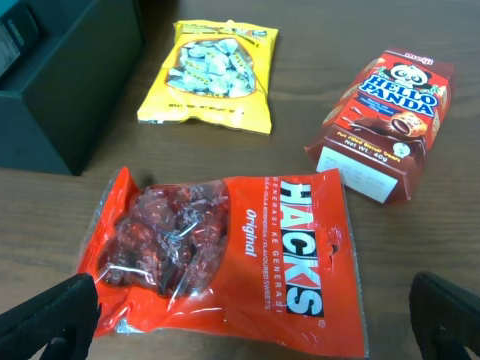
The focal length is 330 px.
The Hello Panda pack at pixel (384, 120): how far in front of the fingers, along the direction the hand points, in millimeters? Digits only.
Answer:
159
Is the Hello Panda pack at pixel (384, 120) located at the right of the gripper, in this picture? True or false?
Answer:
True.
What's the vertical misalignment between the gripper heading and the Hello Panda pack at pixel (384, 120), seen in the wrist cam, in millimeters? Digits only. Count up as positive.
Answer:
12
